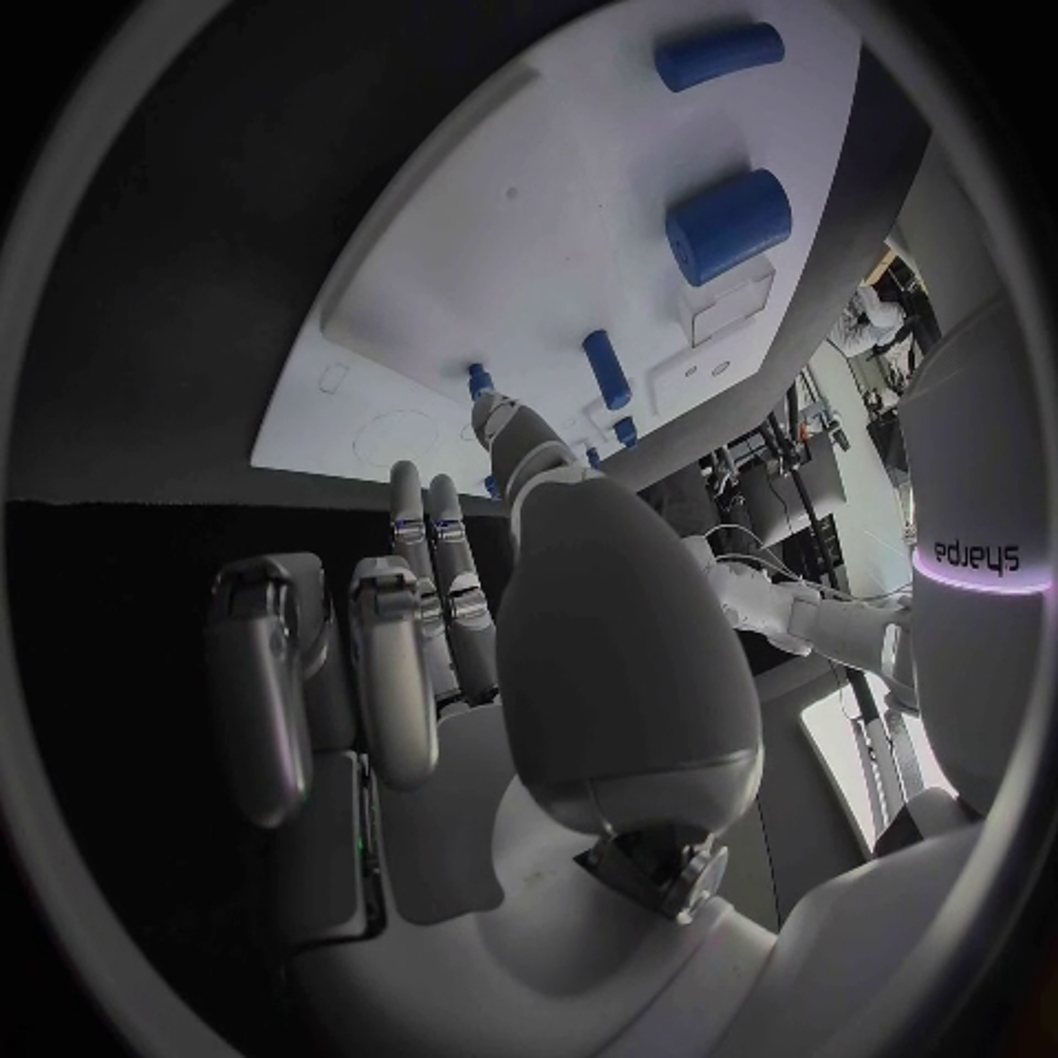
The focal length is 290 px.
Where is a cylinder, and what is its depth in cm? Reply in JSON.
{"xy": [611, 380], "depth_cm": 15.0}
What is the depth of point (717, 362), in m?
0.24
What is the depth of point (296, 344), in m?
0.10
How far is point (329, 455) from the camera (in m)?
0.17
